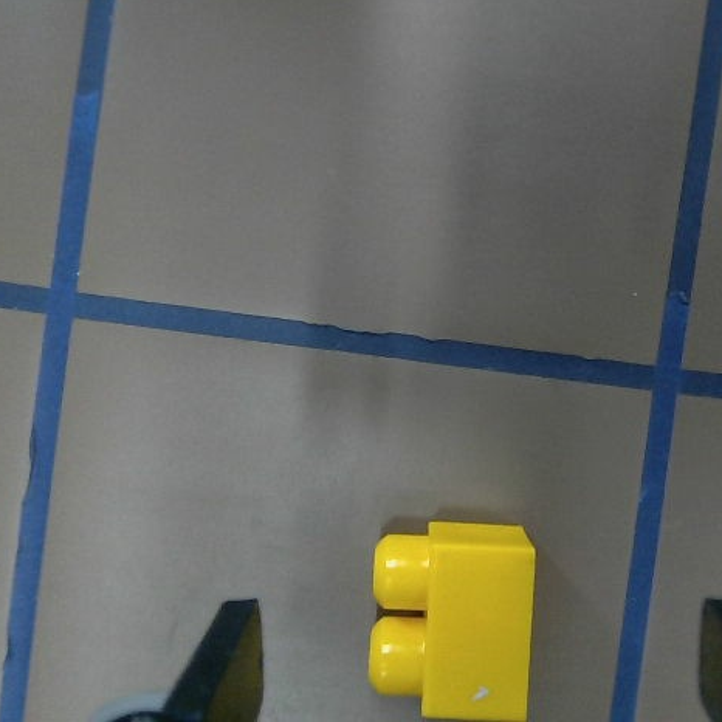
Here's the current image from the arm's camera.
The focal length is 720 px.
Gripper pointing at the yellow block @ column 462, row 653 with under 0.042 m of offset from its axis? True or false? false
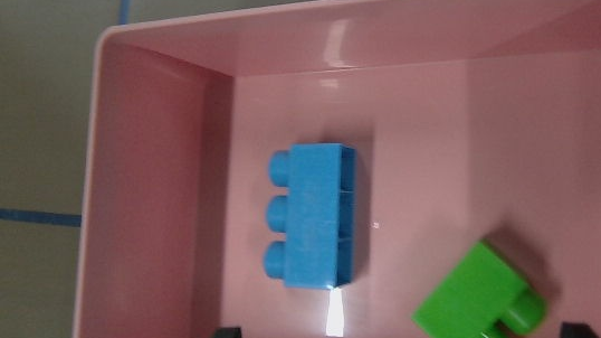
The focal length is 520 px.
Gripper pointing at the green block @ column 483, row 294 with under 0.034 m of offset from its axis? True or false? false
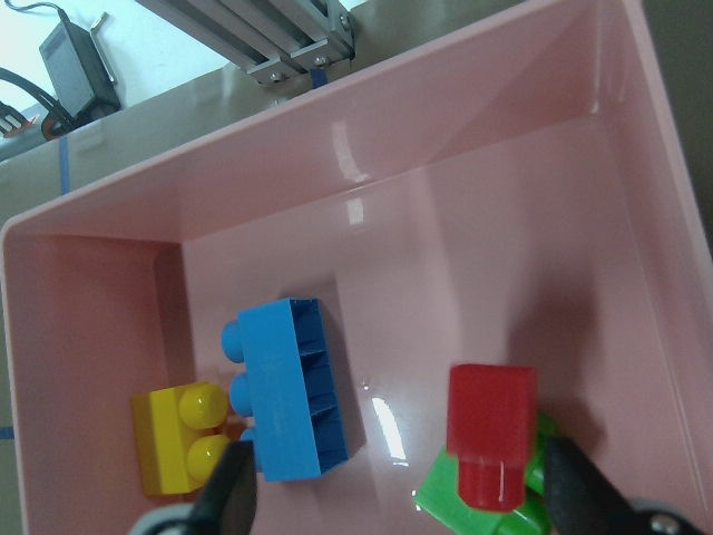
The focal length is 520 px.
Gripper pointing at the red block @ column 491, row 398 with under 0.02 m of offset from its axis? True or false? false
